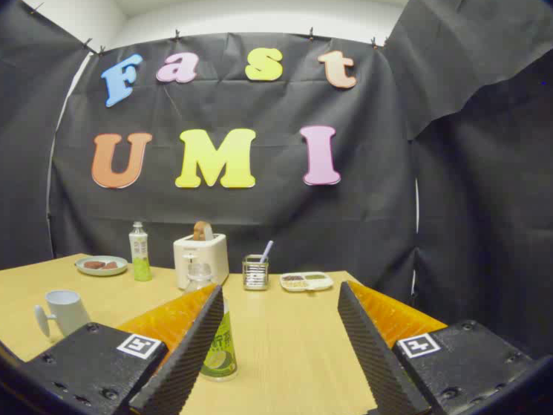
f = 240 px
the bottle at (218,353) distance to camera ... 23.1 cm
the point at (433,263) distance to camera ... 76.6 cm
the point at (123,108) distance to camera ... 88.9 cm
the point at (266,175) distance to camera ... 92.7 cm
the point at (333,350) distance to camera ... 33.5 cm
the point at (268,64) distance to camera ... 94.9 cm
